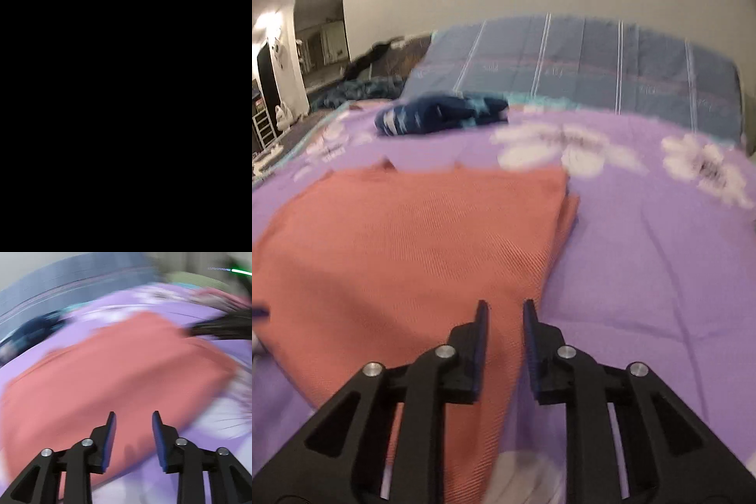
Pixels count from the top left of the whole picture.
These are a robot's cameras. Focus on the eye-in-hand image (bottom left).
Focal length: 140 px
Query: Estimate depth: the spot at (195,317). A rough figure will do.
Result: 0.31 metres
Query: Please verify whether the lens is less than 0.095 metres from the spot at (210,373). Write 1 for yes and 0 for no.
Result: 0
